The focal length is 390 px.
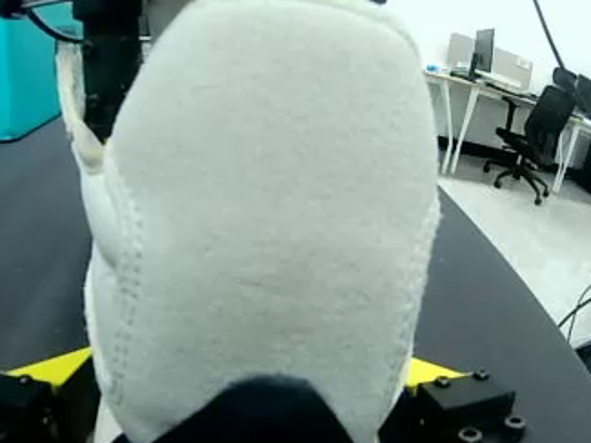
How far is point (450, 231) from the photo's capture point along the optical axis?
0.872 feet

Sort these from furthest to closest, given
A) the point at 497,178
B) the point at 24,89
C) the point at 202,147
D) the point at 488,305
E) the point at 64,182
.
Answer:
the point at 497,178 > the point at 24,89 > the point at 64,182 > the point at 488,305 > the point at 202,147

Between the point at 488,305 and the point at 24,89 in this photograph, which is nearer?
the point at 488,305

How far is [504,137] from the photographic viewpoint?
2.882 meters

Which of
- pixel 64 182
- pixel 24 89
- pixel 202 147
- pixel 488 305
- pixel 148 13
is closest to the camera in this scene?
pixel 202 147

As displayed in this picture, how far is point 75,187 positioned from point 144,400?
22.0 centimetres

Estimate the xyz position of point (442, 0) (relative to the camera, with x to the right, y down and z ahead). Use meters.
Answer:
(1.376, -1.909, 2.801)

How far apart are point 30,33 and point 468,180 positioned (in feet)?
10.007

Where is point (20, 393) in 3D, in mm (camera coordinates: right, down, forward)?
(-56, 37, 59)

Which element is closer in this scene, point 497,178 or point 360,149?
point 360,149

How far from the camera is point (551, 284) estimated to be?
169.3 centimetres

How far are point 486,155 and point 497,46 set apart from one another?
1.083 m

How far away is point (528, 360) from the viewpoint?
15.7cm

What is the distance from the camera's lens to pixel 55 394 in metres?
0.068

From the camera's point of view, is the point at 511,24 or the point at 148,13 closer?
the point at 148,13

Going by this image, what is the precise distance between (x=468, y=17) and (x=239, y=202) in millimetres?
3753

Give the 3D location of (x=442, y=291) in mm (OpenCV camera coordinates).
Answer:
(82, 38, 198)

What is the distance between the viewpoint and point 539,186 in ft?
9.697

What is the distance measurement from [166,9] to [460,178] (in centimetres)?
306.3

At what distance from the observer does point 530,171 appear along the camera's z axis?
121.26 inches

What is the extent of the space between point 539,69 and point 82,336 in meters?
4.336

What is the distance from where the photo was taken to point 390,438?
8.4 cm

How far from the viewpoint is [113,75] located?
11.6 cm
